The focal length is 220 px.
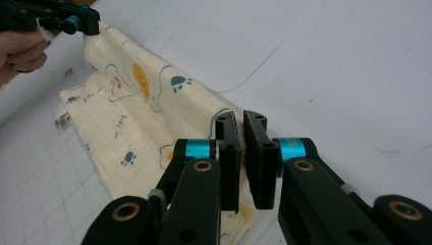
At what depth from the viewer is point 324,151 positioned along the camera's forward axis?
0.472 feet

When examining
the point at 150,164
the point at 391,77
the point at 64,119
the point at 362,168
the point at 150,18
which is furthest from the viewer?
the point at 150,18

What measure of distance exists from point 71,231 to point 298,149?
0.697 ft

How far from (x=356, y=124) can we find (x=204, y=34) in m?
0.191

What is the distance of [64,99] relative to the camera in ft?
0.960

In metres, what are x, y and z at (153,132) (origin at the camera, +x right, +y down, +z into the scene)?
(-0.060, 0.010, 0.213)

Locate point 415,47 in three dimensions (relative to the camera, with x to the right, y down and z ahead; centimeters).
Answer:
(14.1, -5.3, 15.5)

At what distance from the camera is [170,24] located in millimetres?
307

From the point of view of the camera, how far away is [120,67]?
0.258m

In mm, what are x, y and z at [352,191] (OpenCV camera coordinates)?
(40, 20, 63)

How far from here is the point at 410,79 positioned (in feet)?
0.477

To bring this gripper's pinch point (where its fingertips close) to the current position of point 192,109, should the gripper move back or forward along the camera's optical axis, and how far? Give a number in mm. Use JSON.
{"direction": "forward", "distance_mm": 62}

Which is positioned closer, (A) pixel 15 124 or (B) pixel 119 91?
(B) pixel 119 91

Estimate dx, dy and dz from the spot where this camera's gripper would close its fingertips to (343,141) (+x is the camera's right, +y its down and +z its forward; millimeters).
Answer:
(74, 6, 31)

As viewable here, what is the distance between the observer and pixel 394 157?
0.417 ft

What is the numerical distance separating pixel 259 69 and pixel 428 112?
0.119 meters

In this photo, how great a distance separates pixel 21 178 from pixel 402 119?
378 mm

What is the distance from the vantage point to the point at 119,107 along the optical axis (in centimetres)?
25.2

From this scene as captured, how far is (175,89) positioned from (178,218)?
14.8 centimetres

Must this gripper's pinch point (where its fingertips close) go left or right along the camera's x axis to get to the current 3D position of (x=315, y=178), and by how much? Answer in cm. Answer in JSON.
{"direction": "right", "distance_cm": 2.0}

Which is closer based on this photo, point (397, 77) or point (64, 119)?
point (397, 77)

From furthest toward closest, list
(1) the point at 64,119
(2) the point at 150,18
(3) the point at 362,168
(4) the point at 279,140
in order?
(2) the point at 150,18
(1) the point at 64,119
(3) the point at 362,168
(4) the point at 279,140

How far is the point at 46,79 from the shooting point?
38.5cm

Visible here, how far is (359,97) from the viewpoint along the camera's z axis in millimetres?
153

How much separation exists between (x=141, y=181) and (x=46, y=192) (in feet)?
0.420

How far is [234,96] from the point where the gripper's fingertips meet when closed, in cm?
9.0

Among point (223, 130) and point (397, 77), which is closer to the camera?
point (223, 130)
